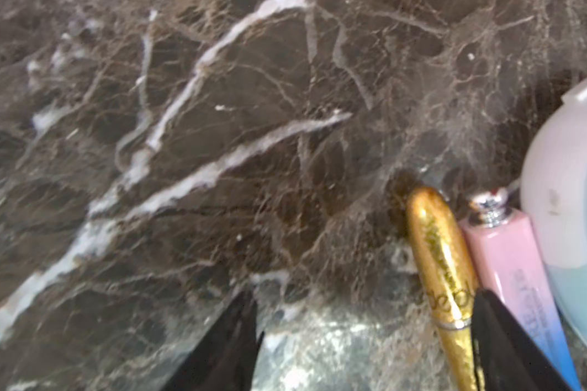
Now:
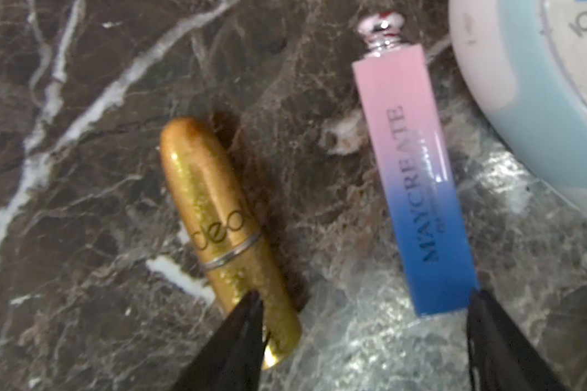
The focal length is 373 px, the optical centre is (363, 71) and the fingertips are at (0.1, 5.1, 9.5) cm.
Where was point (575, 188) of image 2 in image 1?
out of view
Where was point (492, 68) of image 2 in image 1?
[570, 238]
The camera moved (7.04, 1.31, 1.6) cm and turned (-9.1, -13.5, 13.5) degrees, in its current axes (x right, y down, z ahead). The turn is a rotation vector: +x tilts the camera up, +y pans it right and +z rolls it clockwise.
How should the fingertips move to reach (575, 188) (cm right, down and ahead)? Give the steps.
Match in image 1: out of view, so can't triangulate
Depth ≈ 9.0 cm
Right of the camera ≈ 5.1 cm
Down from the camera ≈ 2.6 cm
From the fingertips = (right, down, depth) - fingertips = (5.1, 2.6, 9.0) - (0.1, 5.1, 9.5) = (5.0, -2.5, -0.5) cm
Between the fingers? no
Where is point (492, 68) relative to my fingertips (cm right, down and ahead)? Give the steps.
Match in image 1: (570, 238)
Lens distortion: small
Without the rotation = (570, 238) rotated by (9.1, 13.5, -13.5) degrees = (723, 126)
Parallax in x = 723 - 492 = 231 px
Pixels from centre = 723 - 363 = 360 px
Depth = (focal length * move right - pixels from centre * move ahead) / parallax = (373 * 7.04 - 360 * 1.6) / 231 = (2625.92 - 576) / 231 = 2049.92 / 231 = 8.9 cm
Right of the camera = (x - centre x) * depth / focal length = (492 - 363) * 8.9 / 373 = 3.1 cm
Down from the camera = (y - centre y) * depth / focal length = (68 - 71) * 8.9 / 373 = -0.1 cm
From the fingertips = (right, down, depth) - fingertips = (3.1, -0.1, 8.9) - (0.1, 5.1, 9.5) = (3.0, -5.2, -0.6) cm
Between the fingers? no
